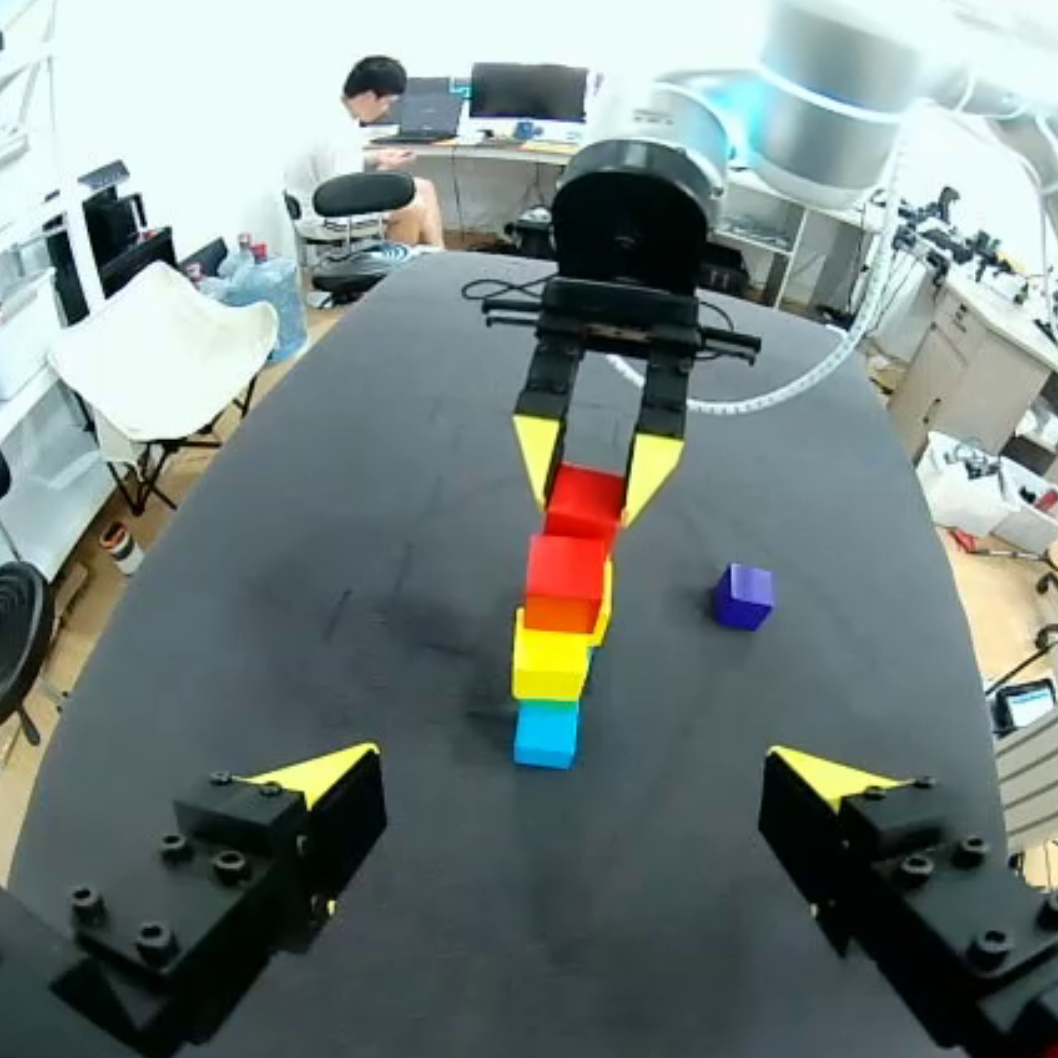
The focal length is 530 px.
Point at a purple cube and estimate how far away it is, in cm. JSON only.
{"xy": [744, 592], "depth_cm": 32.6}
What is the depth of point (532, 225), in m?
1.958
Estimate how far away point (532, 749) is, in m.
0.253
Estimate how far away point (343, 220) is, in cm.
156.4
